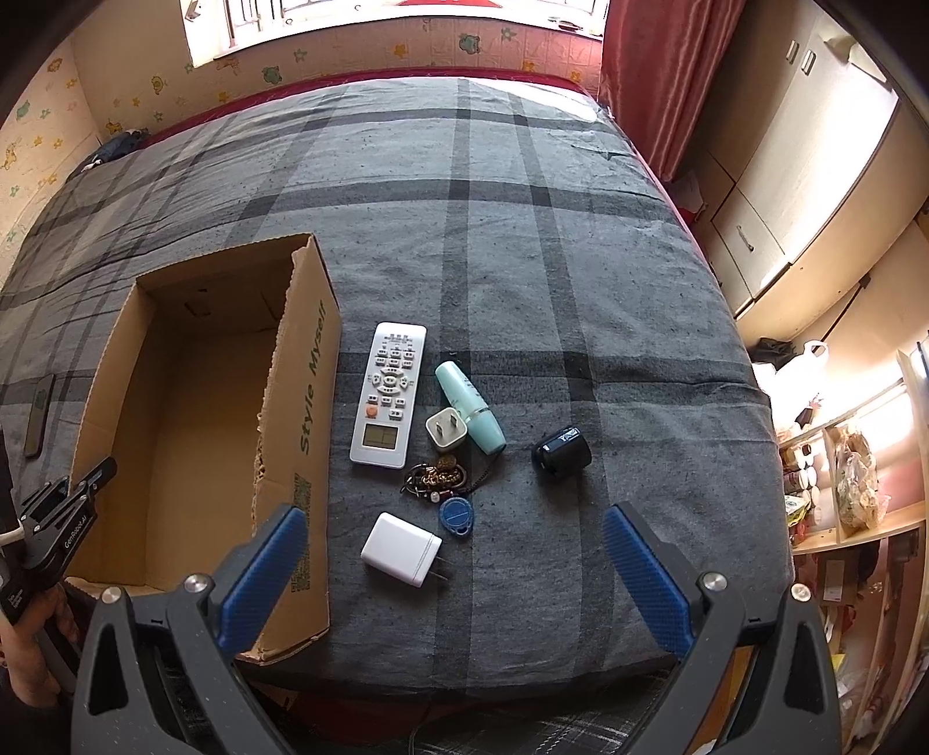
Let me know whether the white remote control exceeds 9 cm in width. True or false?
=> false
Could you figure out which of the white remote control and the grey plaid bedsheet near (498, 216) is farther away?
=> the grey plaid bedsheet
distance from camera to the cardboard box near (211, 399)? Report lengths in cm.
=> 30.2 cm
